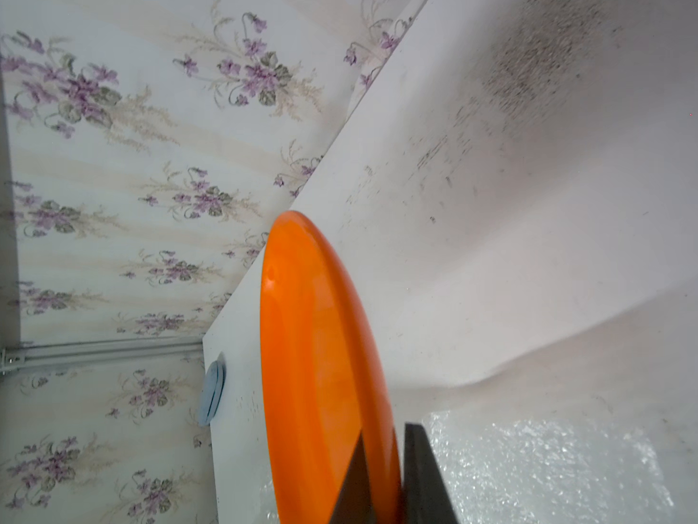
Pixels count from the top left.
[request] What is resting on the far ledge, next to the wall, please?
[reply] A small pale blue object
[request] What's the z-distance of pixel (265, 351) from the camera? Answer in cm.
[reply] 20.4 cm
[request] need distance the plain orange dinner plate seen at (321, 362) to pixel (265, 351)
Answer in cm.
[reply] 5.5 cm
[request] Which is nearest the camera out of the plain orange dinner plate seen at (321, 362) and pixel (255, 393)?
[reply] The plain orange dinner plate seen at (321, 362)
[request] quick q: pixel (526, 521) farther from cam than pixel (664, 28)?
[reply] Yes
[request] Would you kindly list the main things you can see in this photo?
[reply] Orange plate, white basin, floral wallpaper, pale blue object
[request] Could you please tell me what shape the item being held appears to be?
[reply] Round and shallow
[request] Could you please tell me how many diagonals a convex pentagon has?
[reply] A convex pentagon has five diagonals.
